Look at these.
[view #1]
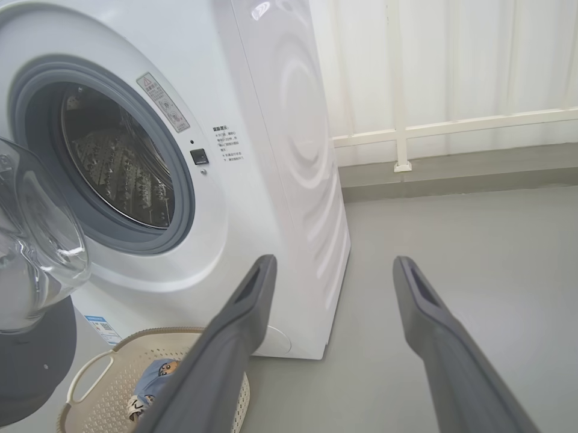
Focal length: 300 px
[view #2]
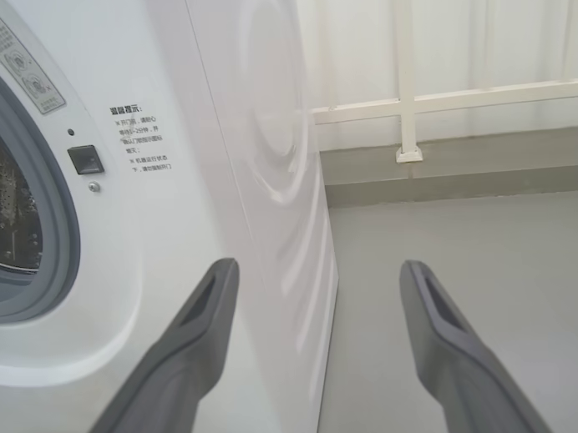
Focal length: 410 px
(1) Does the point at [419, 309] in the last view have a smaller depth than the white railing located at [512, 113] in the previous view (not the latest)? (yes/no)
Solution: yes
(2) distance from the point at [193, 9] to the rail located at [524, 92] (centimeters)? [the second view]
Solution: 102.1
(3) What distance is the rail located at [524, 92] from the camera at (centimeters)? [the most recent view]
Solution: 103.9
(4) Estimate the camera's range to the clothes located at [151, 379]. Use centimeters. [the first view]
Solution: 54.1
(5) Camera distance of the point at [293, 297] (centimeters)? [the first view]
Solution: 50.9
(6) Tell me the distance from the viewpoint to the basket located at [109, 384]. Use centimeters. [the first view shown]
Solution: 58.3
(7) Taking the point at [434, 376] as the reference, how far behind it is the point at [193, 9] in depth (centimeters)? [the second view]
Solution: 20.5
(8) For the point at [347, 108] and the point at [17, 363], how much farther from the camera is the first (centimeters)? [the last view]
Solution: 69.5
